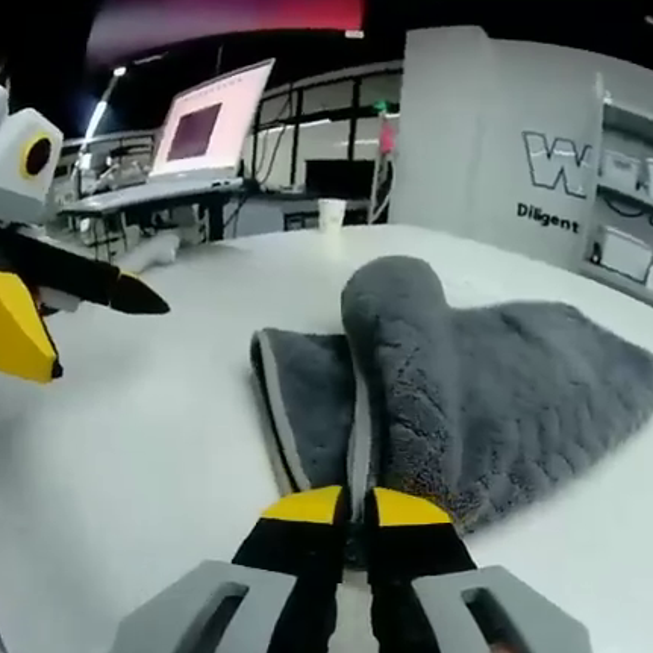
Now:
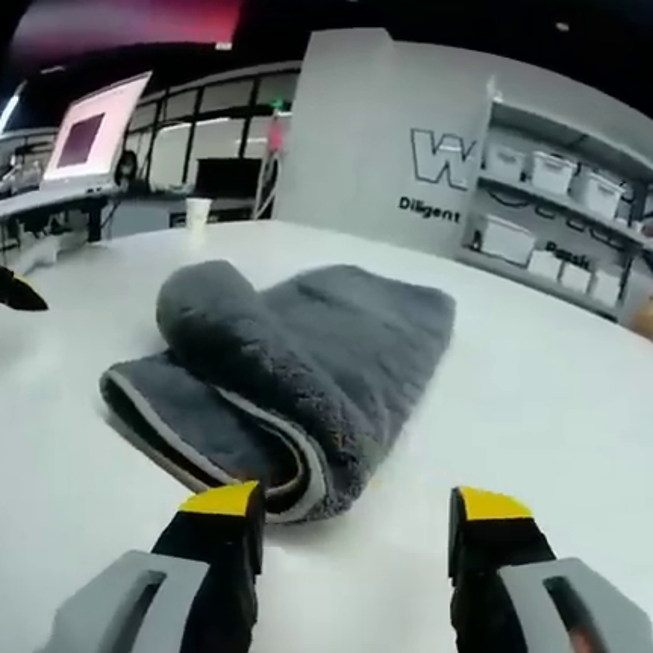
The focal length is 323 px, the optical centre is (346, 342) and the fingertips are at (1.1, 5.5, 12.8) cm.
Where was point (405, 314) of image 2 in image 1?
[603, 372]
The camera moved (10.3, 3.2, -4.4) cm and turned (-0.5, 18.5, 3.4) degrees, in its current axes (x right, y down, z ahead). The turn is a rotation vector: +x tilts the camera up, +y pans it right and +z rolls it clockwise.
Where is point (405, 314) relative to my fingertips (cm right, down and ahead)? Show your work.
Same point in image 1: (603, 372)
Lens distortion: too large to triangulate
Depth by eye ≈ 33.4 cm
Right of the camera = (x - centre x) · depth / focal length = (405 - 346) · 33.4 / 323 = 6.1 cm
Down from the camera = (y - centre y) · depth / focal length = (314 - 342) · 33.4 / 323 = -2.9 cm
From the fingertips = (right, down, depth) - fingertips = (6.1, -2.9, 33.4) - (1.1, 5.5, 12.8) = (5.0, -8.4, 20.6) cm
Between the fingers? no
